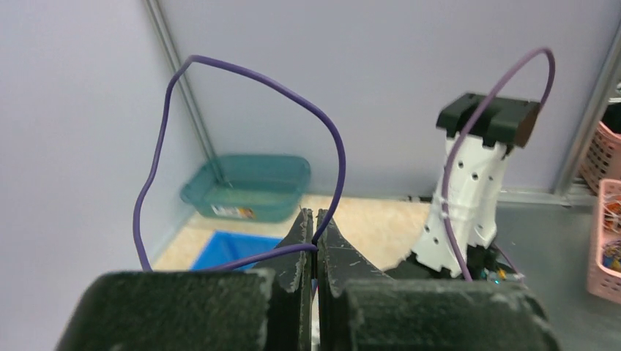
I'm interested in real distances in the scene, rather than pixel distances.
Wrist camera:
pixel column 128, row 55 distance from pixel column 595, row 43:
102.3 cm
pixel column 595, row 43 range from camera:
63.3 cm
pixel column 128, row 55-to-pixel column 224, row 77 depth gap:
13.7 cm
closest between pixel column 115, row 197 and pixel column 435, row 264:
Pixel column 435, row 264
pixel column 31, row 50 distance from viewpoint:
56.7 cm
